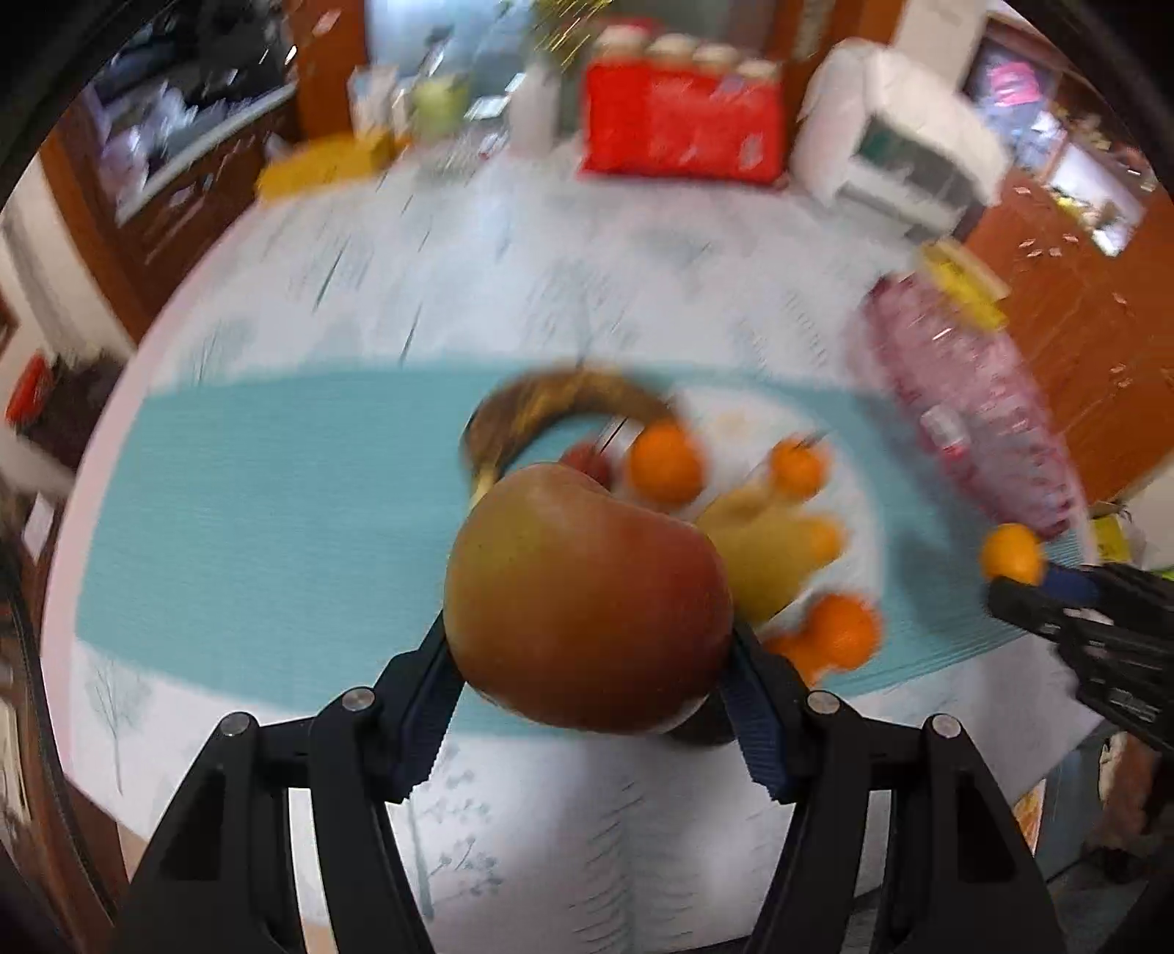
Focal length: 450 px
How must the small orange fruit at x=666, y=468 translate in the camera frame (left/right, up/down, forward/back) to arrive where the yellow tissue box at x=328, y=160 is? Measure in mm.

371 mm left, 418 mm up and 158 mm forward

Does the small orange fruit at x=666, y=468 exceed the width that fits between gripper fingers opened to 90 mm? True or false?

false

